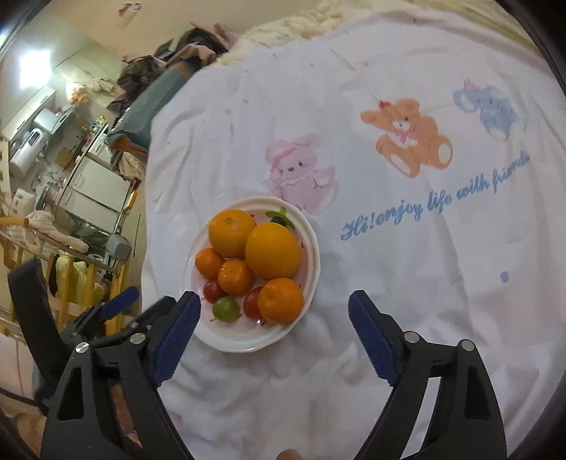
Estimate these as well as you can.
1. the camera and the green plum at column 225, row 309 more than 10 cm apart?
Yes.
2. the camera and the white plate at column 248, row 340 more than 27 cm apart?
No.
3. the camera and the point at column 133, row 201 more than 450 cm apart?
No.
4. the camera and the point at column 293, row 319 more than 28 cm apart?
No.
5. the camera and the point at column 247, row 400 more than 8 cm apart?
Yes.
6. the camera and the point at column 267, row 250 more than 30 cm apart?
No.
